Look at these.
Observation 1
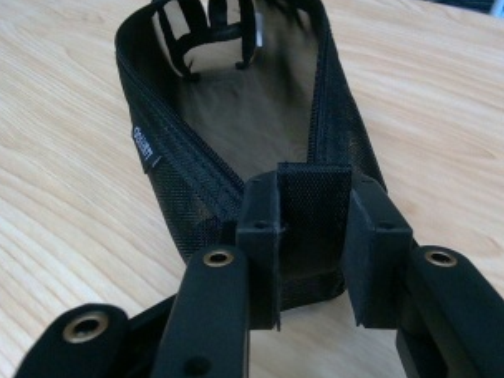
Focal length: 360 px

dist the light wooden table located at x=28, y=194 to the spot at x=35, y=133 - 2 inches
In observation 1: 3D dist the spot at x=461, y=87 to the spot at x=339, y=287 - 8 inches
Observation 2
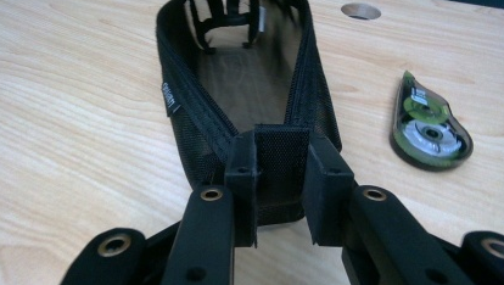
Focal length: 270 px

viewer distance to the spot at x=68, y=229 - 6 inches
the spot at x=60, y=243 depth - 6 inches
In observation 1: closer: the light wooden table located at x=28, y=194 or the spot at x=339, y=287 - the spot at x=339, y=287
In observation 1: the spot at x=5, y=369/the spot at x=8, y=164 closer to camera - the spot at x=5, y=369
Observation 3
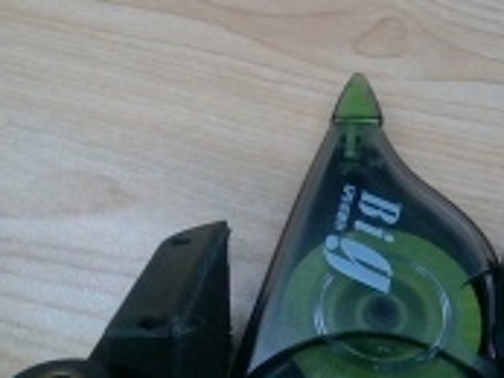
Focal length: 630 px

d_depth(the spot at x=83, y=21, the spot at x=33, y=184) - 1 inch
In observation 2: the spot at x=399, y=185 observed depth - 7 inches
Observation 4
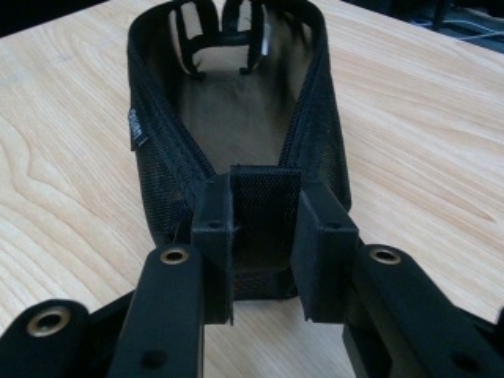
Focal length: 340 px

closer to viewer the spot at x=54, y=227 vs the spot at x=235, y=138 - the spot at x=54, y=227
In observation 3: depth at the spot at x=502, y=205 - 5 inches
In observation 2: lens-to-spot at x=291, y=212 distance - 5 inches
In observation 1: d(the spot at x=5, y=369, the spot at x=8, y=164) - 5 inches
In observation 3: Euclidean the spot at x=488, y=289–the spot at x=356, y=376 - 1 inch
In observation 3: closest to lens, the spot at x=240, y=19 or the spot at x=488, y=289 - the spot at x=488, y=289
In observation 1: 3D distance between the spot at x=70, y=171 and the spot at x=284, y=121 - 5 inches
